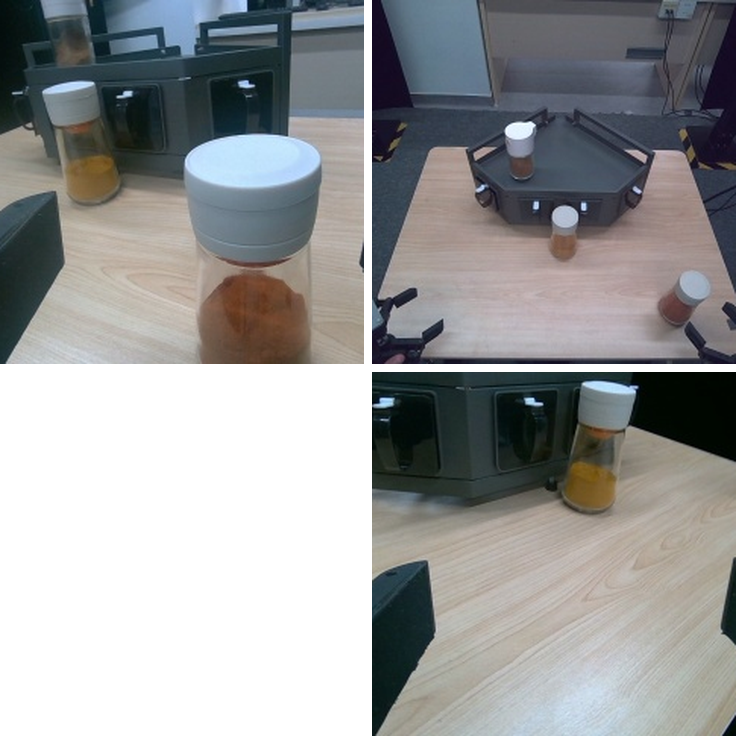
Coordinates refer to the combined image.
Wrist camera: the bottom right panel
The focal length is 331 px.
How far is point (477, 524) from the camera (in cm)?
37.4
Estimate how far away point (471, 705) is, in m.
0.20
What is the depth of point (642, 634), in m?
0.26
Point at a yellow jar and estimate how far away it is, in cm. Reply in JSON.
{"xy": [598, 447], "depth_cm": 37.1}
